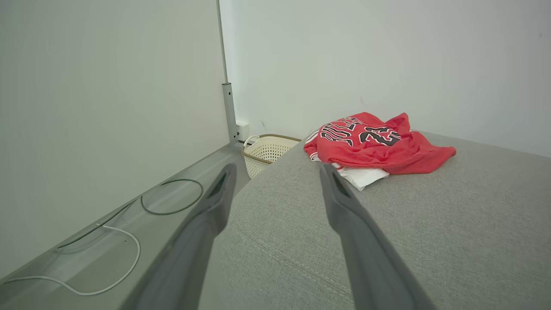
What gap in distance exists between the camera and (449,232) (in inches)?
9.06

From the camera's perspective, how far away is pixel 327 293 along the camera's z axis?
205mm

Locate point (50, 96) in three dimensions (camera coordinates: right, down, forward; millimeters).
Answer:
(-549, -130, 486)

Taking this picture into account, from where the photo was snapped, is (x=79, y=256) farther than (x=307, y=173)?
Yes

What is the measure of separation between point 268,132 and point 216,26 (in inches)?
19.39

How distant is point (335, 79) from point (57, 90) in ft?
2.617

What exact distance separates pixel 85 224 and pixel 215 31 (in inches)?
31.91

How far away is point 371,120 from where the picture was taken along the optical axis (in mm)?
470

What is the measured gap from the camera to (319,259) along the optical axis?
231 mm

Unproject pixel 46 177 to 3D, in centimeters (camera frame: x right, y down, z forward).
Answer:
(-58.5, 7.3, 50.8)

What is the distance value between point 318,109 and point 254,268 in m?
0.672

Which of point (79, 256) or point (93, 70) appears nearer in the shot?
point (93, 70)

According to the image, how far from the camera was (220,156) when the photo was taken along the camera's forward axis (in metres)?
1.050

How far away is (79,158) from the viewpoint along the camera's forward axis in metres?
0.563

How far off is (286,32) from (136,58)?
0.513 metres

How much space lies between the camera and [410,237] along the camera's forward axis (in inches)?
9.22

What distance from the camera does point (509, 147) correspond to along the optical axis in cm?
53.7

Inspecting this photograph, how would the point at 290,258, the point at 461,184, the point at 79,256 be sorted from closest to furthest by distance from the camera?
the point at 290,258, the point at 461,184, the point at 79,256

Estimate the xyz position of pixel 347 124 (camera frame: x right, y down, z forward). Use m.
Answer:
(0.147, -0.050, 0.429)

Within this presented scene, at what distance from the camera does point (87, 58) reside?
0.531 metres

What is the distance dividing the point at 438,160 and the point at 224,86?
0.839 meters

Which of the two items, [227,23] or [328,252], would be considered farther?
[227,23]

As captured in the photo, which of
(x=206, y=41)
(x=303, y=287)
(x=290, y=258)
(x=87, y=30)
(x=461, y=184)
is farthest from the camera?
(x=206, y=41)
